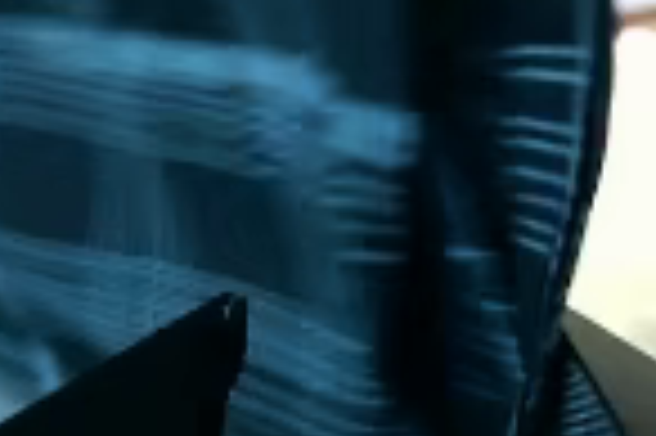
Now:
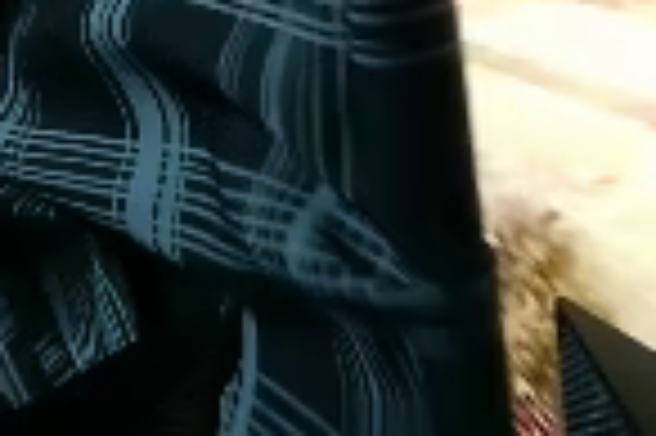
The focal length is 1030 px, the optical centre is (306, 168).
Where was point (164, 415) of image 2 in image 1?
on the gripper
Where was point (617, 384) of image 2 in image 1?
on the gripper
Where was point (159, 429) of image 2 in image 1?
on the gripper
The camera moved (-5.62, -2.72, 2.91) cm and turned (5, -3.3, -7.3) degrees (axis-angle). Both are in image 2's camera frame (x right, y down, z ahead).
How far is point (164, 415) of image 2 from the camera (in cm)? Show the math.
Same point in image 1: it moves with the camera, so can't triangulate
Estimated depth: about 12.9 cm
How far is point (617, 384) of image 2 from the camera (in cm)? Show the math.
Same point in image 1: it moves with the camera, so can't triangulate
Estimated depth: about 13.1 cm
